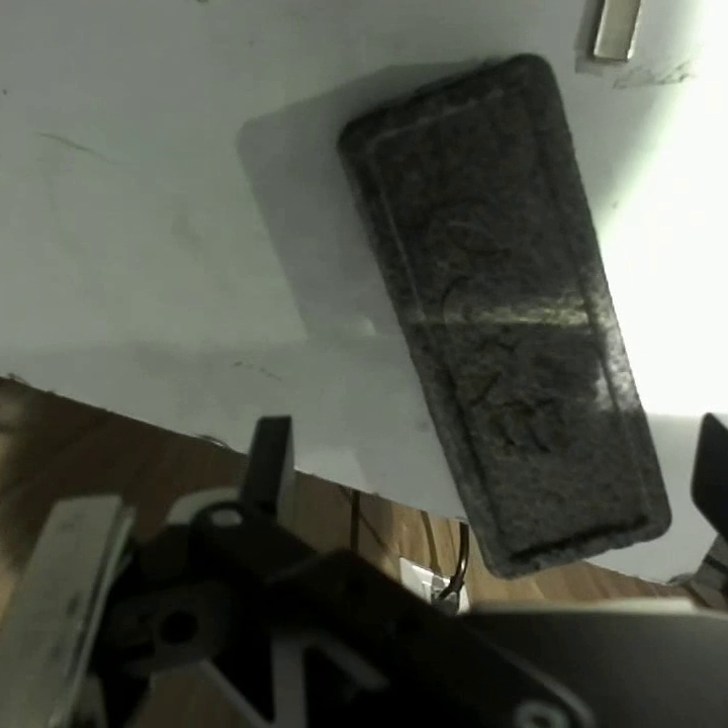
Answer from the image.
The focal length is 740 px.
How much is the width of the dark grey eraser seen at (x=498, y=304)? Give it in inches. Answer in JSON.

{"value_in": 2.2}

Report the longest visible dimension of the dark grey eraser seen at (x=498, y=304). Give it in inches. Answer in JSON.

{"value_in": 5.3}

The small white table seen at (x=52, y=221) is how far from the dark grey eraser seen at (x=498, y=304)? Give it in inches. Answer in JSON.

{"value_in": 5.0}

